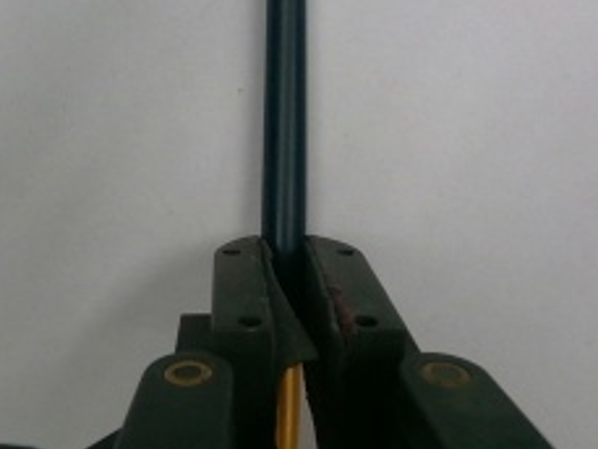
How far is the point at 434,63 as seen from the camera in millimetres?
114

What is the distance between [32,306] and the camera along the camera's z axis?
10.5cm

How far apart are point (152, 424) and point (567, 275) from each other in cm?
9.4

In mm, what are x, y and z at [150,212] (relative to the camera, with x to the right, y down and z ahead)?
(-29, -2, 107)

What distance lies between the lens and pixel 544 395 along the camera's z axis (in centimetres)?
12.3

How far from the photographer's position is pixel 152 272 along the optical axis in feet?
0.35

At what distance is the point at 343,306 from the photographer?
7.9 centimetres

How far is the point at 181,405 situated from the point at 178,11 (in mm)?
75

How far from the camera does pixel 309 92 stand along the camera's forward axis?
111mm

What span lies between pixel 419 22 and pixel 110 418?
9.8cm

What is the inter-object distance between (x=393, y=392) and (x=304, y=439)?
0.101ft

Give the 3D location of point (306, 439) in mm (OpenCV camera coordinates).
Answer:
(1, 38, 98)

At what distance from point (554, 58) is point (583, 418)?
7.4 cm

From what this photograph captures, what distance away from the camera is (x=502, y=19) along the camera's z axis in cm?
11.5

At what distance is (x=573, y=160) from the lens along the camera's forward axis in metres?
0.12

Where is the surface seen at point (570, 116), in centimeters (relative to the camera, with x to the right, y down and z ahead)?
(5.2, -2.1, 11.9)

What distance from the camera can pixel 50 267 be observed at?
10.5 cm

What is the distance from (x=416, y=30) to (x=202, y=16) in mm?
41
